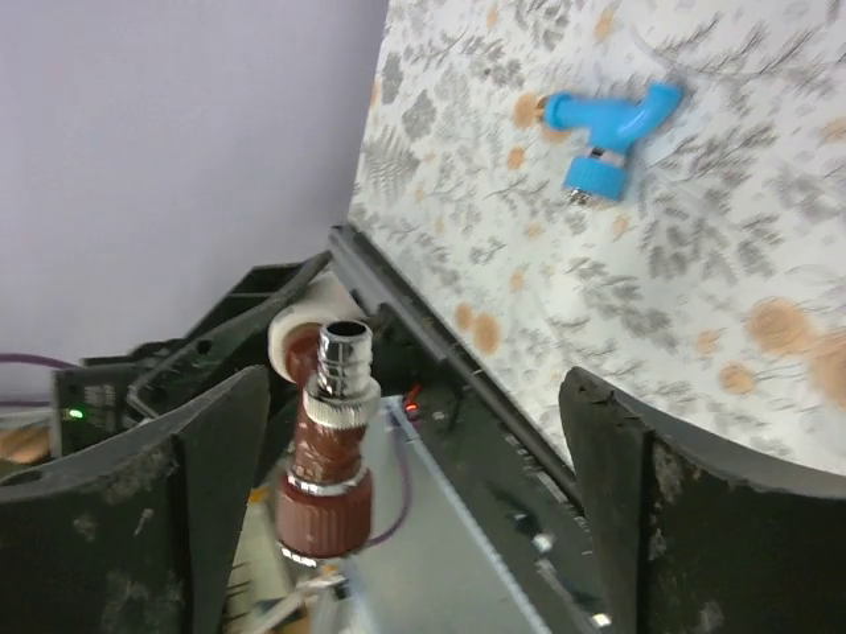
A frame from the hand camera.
[request] Output the position of the blue faucet minus the position of the fingertips, along camera axes x forward, y right, z down, in centimeters.
[reply] (18.0, 12.8, -14.4)
[request] Please provide the x, y, z coordinates, in centimeters, of the white fitting in a frame centered at the closed fingertips of the gripper and aligned with the camera (x forward, y right, z down).
[reply] (11.6, -4.6, -2.6)
